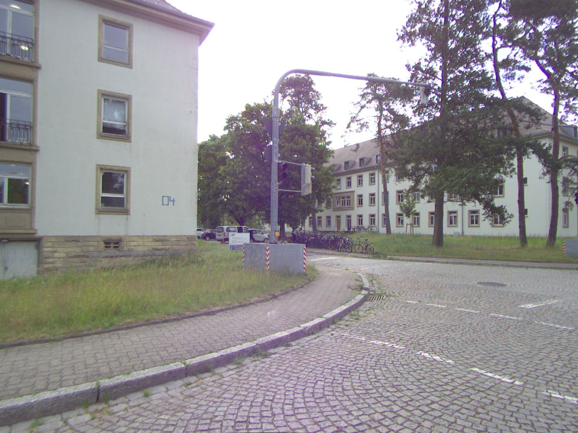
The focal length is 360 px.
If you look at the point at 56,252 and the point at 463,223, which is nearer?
the point at 56,252

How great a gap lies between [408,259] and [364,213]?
47289 millimetres

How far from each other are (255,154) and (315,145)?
577 cm

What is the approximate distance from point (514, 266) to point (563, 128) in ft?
138

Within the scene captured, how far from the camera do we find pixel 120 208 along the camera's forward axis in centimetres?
1689

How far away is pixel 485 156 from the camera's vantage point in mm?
21392

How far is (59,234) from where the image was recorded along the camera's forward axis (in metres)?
15.4

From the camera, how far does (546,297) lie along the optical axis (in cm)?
816

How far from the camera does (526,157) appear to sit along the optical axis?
4256cm

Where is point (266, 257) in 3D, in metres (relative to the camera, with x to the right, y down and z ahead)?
(-0.65, 1.11, 10.05)

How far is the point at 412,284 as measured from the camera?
1008 cm

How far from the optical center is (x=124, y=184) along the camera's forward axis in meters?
17.1

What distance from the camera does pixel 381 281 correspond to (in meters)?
10.9

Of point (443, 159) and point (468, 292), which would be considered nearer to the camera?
point (468, 292)

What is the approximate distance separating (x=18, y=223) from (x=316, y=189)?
78.6ft

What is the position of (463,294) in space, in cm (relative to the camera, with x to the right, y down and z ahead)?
(409, 177, 855)

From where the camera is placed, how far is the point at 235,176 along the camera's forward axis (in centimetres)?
3100

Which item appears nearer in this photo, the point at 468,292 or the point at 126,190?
the point at 468,292

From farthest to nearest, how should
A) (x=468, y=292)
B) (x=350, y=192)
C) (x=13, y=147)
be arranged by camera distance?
(x=350, y=192) → (x=13, y=147) → (x=468, y=292)

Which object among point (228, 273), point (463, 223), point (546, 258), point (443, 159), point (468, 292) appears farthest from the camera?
point (463, 223)

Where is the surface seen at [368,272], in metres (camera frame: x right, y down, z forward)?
(2.86, 1.95, 12.94)

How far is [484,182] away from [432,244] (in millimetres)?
5236

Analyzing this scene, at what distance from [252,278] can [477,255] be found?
1507cm
